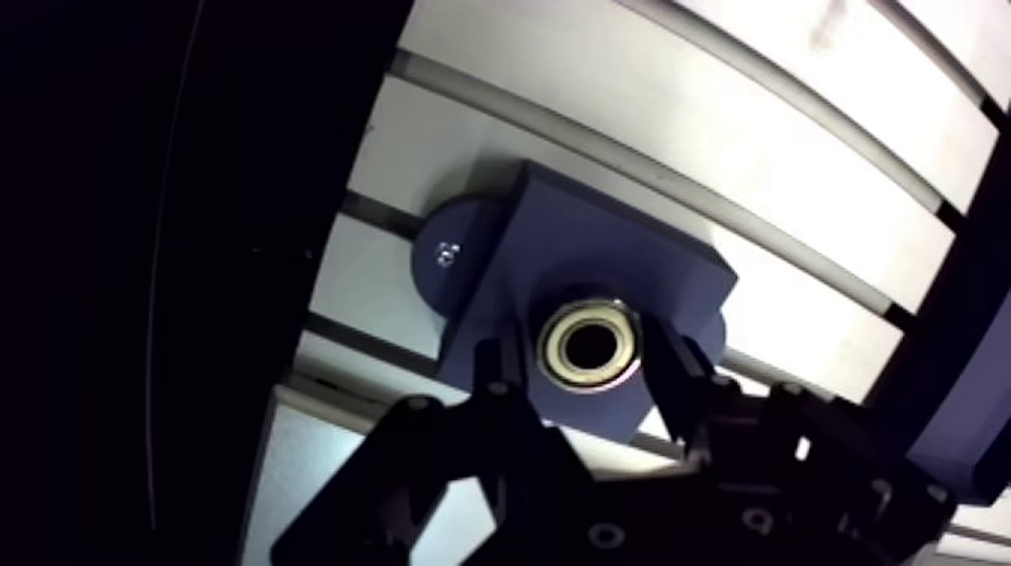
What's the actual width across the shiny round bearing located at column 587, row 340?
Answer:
Looks like 3.1 cm.
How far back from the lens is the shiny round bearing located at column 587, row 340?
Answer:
I'd say 17.6 cm.
